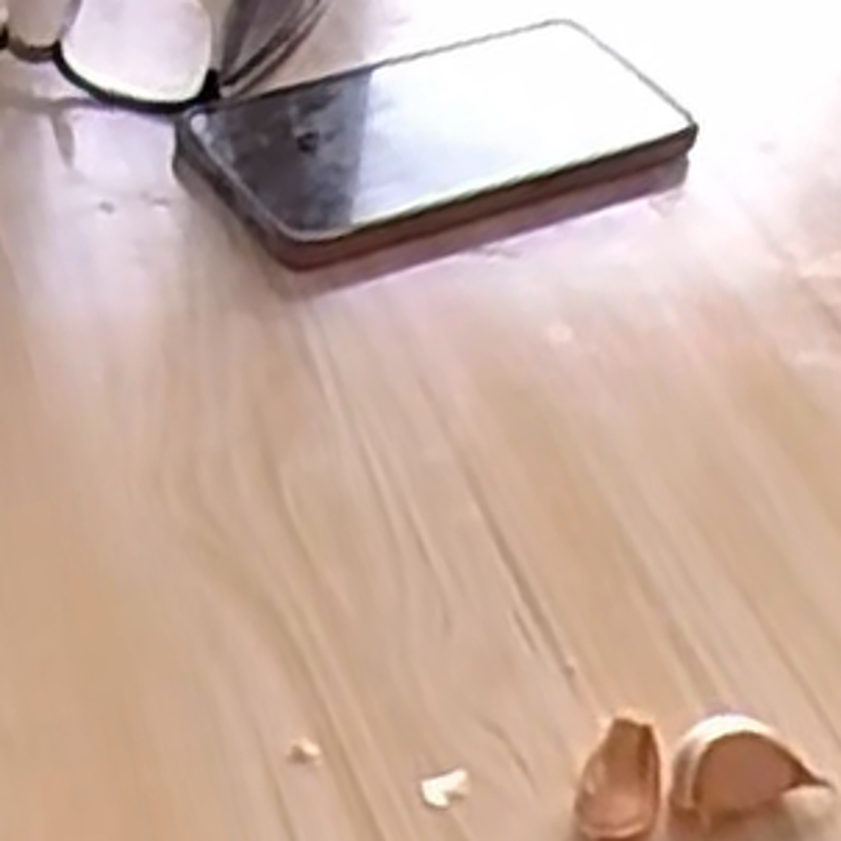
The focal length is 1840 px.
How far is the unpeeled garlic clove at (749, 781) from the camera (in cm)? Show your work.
Opposite edges: (670, 784), (830, 784)
Real size ≈ 3.6 cm
Size in the image = 830 - 670 = 160 px
Depth = focal length · real size / size in the image = 1840 · 3.6 / 160 = 41.4 cm
